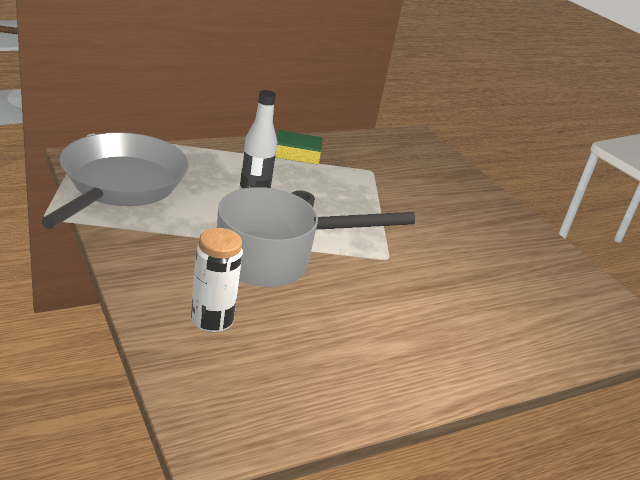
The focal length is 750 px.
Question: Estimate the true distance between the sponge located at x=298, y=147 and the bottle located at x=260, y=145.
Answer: 0.27 m

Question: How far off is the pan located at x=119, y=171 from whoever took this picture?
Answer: 1.48 m

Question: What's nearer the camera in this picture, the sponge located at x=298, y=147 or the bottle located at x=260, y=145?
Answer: The bottle

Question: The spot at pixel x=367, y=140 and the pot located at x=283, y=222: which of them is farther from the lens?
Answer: The spot at pixel x=367, y=140

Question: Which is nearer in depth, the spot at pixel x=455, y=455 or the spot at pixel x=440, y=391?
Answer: The spot at pixel x=440, y=391

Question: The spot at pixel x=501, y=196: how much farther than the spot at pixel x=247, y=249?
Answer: 0.46 m

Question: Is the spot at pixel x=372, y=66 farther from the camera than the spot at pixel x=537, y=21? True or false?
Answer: False

